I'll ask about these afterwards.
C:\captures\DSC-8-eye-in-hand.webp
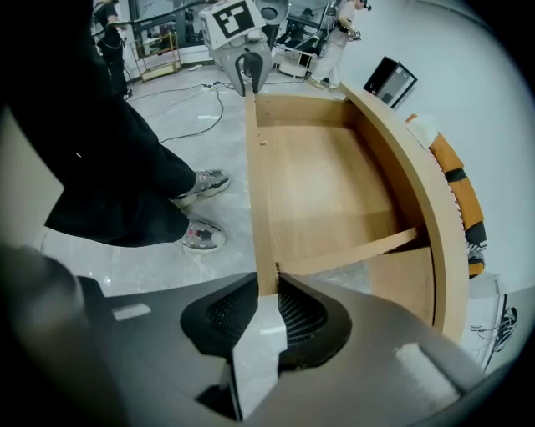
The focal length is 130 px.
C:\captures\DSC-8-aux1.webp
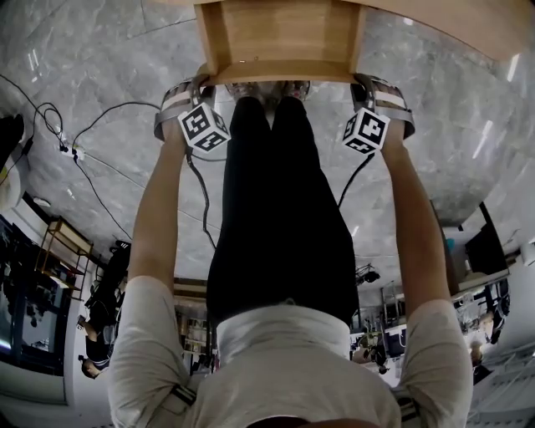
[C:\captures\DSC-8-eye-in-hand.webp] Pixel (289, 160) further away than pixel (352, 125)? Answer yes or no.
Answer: No
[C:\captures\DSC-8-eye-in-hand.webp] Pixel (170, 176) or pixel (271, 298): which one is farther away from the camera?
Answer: pixel (271, 298)
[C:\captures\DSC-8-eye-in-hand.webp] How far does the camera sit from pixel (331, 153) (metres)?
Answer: 0.23
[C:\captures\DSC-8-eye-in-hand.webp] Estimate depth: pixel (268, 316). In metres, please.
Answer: 0.39
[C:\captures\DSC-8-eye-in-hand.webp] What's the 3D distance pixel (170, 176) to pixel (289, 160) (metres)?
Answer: 0.36
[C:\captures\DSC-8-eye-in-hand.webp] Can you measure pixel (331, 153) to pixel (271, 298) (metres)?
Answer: 0.50
